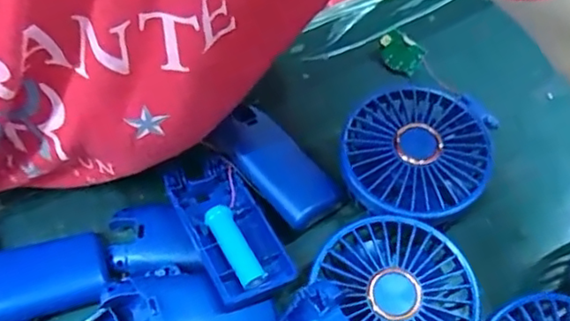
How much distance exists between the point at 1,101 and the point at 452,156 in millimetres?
244

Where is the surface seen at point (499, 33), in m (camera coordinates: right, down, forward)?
(0.155, -0.092, 0.430)

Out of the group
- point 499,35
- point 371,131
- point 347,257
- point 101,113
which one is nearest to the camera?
point 101,113

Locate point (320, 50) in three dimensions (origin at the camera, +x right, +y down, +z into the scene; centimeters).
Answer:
(2.6, -8.0, 43.5)

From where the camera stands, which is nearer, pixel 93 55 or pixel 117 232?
pixel 93 55

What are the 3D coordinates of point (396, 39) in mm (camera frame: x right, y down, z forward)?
(79, -86, 422)

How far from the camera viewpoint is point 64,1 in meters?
0.229

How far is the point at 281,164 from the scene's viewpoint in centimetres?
37.2

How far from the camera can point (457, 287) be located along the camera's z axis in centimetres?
32.0

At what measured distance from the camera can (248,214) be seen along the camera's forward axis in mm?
353

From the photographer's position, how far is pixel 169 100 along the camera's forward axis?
0.276m

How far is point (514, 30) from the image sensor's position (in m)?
0.427

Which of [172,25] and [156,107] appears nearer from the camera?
[172,25]

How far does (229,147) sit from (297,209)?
0.195 feet

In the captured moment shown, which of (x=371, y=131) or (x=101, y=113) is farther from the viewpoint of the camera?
(x=371, y=131)

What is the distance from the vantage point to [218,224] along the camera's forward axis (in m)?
0.341

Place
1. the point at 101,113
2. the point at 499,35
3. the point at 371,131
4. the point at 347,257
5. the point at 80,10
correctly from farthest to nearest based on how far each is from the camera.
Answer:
1. the point at 499,35
2. the point at 371,131
3. the point at 347,257
4. the point at 101,113
5. the point at 80,10

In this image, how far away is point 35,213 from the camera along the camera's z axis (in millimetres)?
374

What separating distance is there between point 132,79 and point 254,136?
0.128 m

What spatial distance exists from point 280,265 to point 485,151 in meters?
0.138

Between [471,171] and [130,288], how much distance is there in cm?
20.1

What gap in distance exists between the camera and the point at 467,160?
35.2cm

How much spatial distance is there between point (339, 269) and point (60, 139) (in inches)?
6.18
